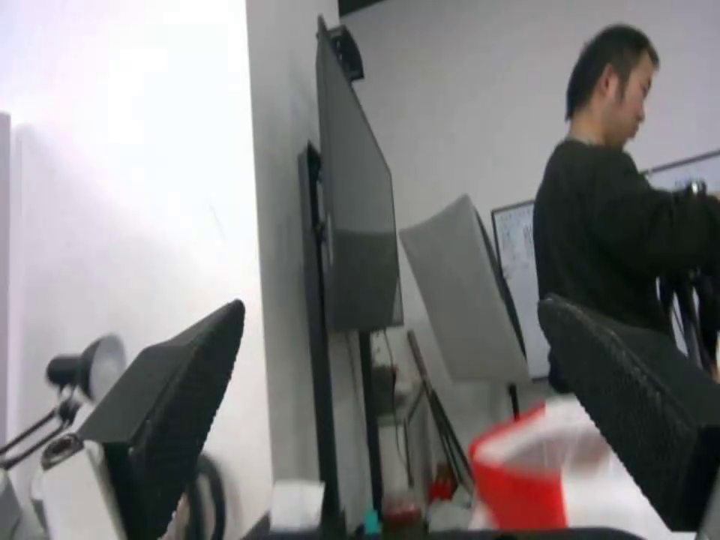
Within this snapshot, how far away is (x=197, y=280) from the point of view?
943 millimetres

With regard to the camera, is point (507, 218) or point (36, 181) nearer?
point (36, 181)

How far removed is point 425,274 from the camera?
5.806ft

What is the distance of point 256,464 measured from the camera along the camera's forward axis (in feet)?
2.870

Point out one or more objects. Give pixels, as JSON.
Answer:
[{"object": "bag", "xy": [539, 479]}]

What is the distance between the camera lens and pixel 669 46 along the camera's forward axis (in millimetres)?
2515

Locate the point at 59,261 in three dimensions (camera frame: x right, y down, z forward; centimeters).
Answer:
(-88.7, -2.1, 106.3)

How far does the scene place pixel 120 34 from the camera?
1058 millimetres

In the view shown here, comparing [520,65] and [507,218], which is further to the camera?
[520,65]

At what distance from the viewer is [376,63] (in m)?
3.124

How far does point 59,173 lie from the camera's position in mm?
1082

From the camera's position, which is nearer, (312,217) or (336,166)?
(336,166)

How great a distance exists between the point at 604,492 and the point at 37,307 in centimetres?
139.3

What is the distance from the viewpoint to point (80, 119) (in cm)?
107.5

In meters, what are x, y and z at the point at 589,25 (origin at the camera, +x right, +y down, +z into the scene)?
(1.632, -1.337, 2.668)

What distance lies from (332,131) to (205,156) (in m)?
0.361

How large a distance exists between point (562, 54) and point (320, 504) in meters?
2.924

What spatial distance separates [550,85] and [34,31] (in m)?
2.902
